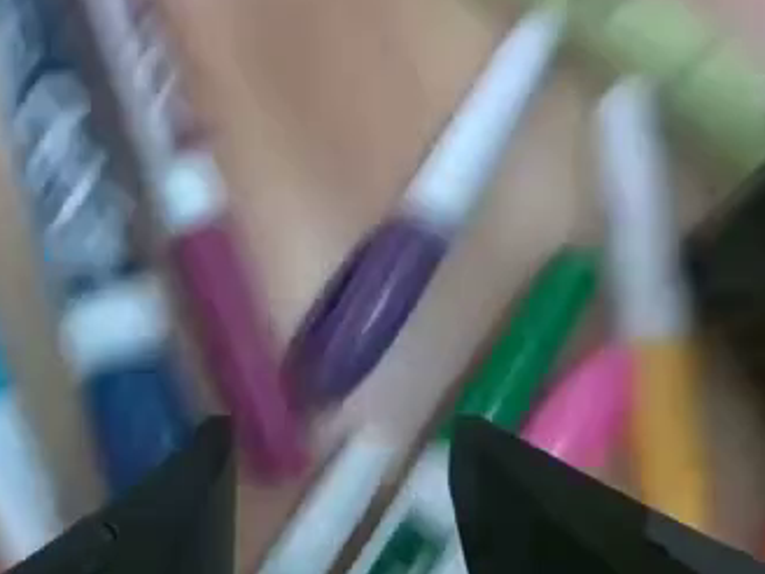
In order to align with the green-and-white marker at (397, 565), should the arm translate left or right?
Right
Report the green-and-white marker at (397, 565)'s offset above or below the gripper's aim line in the end effector's frame. Report lengths in cm.
2.9 centimetres down
